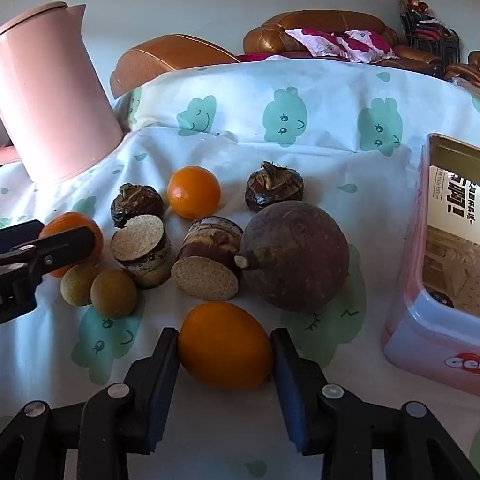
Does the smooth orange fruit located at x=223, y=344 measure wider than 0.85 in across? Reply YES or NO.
YES
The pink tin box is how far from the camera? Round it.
about 3 in
